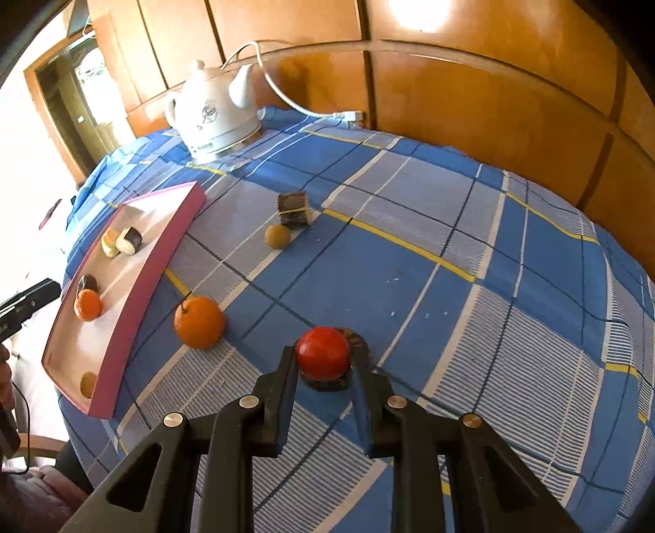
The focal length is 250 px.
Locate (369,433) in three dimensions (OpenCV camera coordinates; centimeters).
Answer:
(1.5, 4.6, 6.8)

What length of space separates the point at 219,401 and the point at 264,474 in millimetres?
63

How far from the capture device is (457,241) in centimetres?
21.3

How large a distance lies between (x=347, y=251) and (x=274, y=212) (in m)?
0.100

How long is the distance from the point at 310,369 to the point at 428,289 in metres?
0.128

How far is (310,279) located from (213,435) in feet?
0.532

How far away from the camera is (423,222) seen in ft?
0.758

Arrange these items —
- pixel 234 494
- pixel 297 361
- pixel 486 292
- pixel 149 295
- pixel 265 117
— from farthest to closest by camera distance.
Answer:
pixel 265 117 > pixel 149 295 > pixel 486 292 > pixel 297 361 > pixel 234 494

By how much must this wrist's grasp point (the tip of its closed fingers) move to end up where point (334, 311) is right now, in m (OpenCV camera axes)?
(0.008, -0.017, 0.064)

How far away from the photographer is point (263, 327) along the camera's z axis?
0.632 ft

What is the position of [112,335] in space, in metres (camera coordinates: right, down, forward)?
(-0.187, 0.044, 0.164)

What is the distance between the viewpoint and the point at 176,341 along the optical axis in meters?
0.191

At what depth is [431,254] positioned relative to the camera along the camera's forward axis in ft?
0.687

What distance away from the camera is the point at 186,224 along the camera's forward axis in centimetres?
26.7

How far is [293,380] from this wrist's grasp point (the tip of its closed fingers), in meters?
0.033

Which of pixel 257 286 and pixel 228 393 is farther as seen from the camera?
pixel 257 286

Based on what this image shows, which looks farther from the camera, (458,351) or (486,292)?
(486,292)

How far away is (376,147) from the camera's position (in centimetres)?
32.2

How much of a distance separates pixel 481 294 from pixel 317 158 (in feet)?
0.883

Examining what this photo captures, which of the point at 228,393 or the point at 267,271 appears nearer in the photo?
the point at 228,393

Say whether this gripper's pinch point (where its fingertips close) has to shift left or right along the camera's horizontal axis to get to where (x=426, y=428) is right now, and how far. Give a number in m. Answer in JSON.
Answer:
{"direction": "right", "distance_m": 0.031}

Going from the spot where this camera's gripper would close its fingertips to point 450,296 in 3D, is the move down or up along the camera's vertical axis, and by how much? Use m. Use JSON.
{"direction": "up", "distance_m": 0.028}

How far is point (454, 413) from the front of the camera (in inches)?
5.41

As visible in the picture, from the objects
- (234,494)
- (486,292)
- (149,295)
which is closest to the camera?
(234,494)

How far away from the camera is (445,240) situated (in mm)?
216

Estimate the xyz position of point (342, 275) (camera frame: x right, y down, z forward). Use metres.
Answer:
(0.017, -0.009, 0.210)

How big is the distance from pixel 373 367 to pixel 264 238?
161mm
